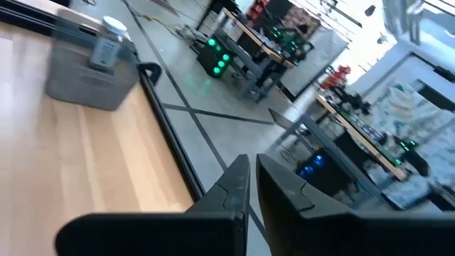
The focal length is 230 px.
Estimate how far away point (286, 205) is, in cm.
6.8
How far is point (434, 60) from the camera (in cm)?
386.0
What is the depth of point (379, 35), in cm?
429.3
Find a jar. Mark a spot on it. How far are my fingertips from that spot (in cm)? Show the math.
Where the fingertips would meet: at (249, 167), depth ≈ 10.9 cm
Jar: at (112, 30), depth ≈ 46.8 cm
Ahead = object depth - fingertip depth = 46.8 - 10.9 = 35.9 cm
Right of the fingertips ≈ -24.4 cm
Down from the fingertips ≈ -21.5 cm
Straight-line distance = sqrt(ahead^2 + right^2 + down^2) = sqrt(35.9^2 + (-24.4)^2 + (-21.5)^2) = 48.4 cm
